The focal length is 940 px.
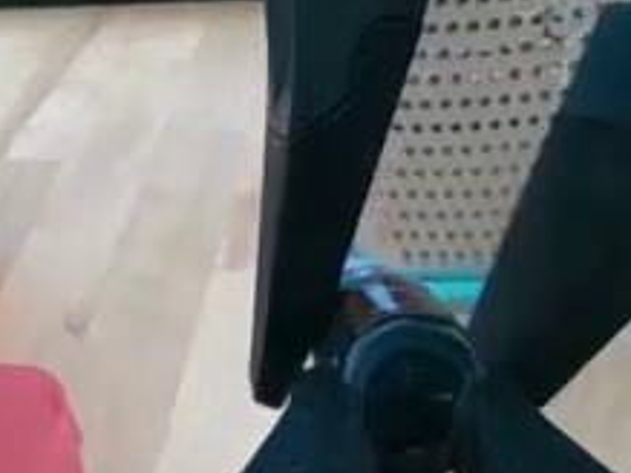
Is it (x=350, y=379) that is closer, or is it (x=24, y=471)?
(x=350, y=379)

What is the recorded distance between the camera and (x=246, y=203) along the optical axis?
433 millimetres

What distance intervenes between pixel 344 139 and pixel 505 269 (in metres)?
0.041

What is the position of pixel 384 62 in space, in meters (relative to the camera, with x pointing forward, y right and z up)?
(0.105, 0.008, 0.020)

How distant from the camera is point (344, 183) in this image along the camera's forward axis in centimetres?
11.0

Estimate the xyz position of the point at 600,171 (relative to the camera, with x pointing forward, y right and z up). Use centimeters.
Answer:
(12.6, 3.8, 0.9)

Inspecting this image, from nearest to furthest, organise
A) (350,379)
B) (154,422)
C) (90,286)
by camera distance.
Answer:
(350,379) → (154,422) → (90,286)

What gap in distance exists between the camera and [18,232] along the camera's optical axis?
1.433 ft

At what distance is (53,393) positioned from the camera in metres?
0.279

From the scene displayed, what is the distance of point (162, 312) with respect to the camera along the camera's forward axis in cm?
38.8

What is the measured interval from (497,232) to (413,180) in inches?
1.57

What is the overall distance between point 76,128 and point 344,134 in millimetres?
410

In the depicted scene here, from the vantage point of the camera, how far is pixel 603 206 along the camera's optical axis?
0.121 m

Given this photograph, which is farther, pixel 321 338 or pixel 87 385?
pixel 87 385

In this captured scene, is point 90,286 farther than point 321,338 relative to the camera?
Yes

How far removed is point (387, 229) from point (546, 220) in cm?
23.3

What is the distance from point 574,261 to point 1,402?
0.219 m

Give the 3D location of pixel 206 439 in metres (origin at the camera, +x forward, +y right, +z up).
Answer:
(0.339, -0.040, -0.074)

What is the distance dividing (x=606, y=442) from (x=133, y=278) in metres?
0.205

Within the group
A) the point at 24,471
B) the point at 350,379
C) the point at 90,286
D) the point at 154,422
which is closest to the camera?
the point at 350,379

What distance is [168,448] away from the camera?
0.337m

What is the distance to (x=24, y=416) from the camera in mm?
292

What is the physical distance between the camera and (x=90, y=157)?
473mm
